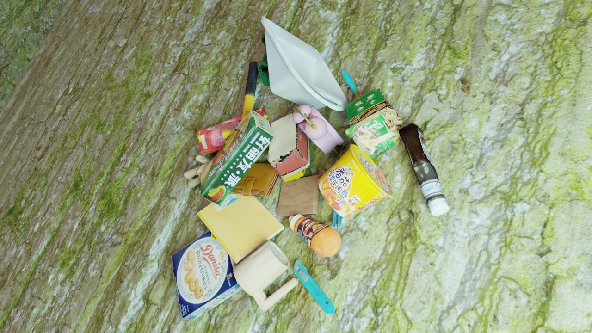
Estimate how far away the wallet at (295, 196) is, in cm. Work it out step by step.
Edges: (278, 196), (318, 196)
Real span parallel to the image plane ~ 9.7 cm
Span in the image = 318 - 278 = 40 px
Focal length ~ 420 px
Depth = focal length * real span / span in the image = 420 * 9.7 / 40 = 101.8 cm
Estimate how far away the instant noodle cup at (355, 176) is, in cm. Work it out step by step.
Edges: (349, 148), (391, 197)
Real span parallel to the image plane ~ 13.9 cm
Span in the image = sqrt((391 - 349)**2 + (197 - 148)**2) = 65 px
Depth = focal length * real span / span in the image = 420 * 13.9 / 65 = 89.8 cm
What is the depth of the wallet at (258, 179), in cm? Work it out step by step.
Edges: (269, 163), (243, 195)
Real span parallel to the image plane ~ 10.7 cm
Span in the image = sqrt((269 - 243)**2 + (195 - 163)**2) = 41 px
Depth = focal length * real span / span in the image = 420 * 10.7 / 41 = 109.6 cm
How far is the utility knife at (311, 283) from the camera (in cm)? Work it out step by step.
Edges: (294, 262), (333, 313)
Real span parallel to the image plane ~ 14.0 cm
Span in the image = sqrt((333 - 294)**2 + (313 - 262)**2) = 64 px
Depth = focal length * real span / span in the image = 420 * 14.0 / 64 = 91.9 cm
